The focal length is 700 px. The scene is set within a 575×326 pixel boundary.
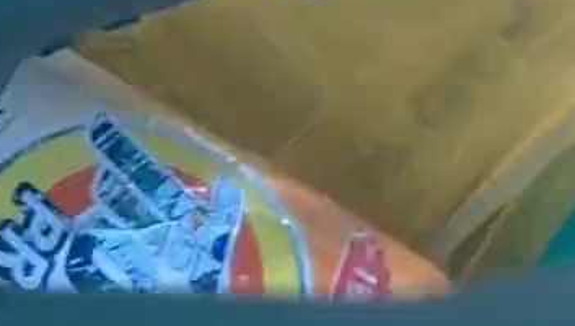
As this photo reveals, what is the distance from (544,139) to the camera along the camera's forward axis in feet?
0.672

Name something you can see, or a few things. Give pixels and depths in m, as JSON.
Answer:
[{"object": "sheet", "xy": [507, 57], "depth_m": 0.209}]

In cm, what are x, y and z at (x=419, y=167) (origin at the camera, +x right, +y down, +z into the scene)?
(3.9, 0.1, 20.4)

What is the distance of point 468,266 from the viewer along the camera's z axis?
0.201 metres

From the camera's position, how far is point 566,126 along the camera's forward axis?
8.07 inches

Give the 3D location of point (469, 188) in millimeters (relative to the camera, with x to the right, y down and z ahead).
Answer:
(54, 8, 203)

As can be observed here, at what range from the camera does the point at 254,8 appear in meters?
0.210

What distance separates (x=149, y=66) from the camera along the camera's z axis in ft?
0.675

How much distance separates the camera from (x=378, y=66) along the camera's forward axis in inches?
8.27

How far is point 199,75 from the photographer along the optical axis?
20.8 centimetres

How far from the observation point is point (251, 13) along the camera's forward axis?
8.25 inches
